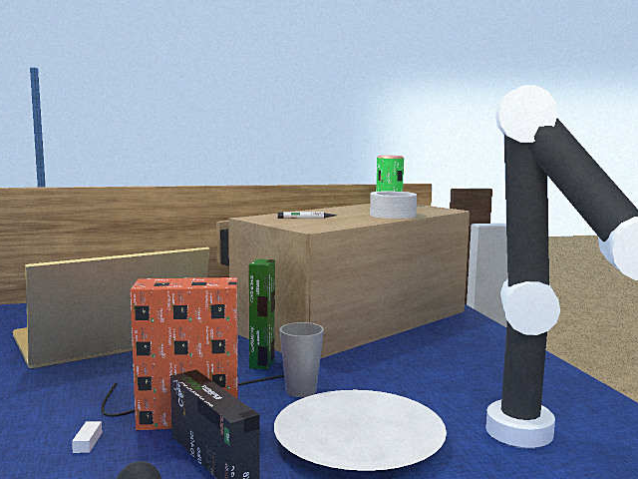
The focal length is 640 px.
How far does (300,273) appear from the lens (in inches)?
46.55

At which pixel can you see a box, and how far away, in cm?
(180, 339), 91.6 cm

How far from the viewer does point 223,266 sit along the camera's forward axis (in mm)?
1681

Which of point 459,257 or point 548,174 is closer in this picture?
point 548,174

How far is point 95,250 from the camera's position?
62.61 inches

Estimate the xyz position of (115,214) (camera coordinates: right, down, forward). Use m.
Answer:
(-0.500, -0.062, 1.587)

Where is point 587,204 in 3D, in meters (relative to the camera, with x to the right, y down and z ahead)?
(0.331, -0.044, 0.781)

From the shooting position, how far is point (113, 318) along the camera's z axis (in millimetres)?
1200

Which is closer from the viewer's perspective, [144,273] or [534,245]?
[534,245]

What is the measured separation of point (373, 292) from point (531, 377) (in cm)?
46.3

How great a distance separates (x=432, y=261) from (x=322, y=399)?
52.8cm

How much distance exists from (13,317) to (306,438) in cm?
87.3

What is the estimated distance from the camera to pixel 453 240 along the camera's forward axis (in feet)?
4.806

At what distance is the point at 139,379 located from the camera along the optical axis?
3.020 ft

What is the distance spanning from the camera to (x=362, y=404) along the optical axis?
39.29 inches

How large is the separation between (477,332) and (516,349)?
0.504 meters

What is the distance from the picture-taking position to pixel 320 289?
1.197 metres

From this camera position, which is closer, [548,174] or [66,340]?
[548,174]
